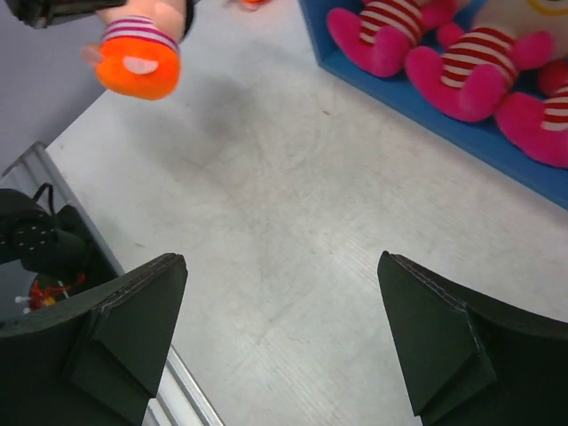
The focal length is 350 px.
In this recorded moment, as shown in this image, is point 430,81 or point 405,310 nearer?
point 405,310

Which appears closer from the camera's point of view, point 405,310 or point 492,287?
point 405,310

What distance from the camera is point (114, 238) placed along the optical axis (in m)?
0.503

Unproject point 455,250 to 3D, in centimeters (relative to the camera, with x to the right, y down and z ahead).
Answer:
(17.7, 4.0, 35.5)

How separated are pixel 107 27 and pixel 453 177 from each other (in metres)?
0.400

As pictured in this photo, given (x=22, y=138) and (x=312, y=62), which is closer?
(x=312, y=62)

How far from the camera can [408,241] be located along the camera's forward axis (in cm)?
37.3

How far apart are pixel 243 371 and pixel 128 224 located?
270 mm

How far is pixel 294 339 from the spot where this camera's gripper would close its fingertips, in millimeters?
251

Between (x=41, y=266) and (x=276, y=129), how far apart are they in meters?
0.346

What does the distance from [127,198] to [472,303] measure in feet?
1.714

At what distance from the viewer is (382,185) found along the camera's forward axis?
0.406 m

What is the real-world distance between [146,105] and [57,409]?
598mm

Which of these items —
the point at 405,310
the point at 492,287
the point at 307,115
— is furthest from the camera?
the point at 307,115

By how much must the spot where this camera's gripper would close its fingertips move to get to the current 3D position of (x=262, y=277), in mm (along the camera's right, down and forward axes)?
(-20, 58, 260)

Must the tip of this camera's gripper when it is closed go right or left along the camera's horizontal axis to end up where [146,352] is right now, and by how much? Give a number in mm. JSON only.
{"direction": "left", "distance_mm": 39}

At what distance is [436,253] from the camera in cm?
36.0

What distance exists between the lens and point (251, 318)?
1.294ft

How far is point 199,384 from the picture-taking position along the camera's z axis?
383 millimetres

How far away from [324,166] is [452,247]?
17.4 centimetres

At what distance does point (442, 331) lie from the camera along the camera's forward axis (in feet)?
0.294

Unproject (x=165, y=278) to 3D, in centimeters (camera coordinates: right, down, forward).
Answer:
(-4.1, 2.3, 12.3)

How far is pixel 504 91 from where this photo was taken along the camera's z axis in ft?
1.088

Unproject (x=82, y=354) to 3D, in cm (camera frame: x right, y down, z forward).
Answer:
(-4.2, 3.0, 7.3)

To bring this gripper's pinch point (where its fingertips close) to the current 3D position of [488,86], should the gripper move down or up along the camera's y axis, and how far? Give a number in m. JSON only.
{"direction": "up", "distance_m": 0.133}

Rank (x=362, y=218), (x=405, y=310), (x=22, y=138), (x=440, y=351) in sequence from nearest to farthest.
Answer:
(x=440, y=351)
(x=405, y=310)
(x=362, y=218)
(x=22, y=138)

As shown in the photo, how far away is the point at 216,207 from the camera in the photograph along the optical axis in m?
0.468
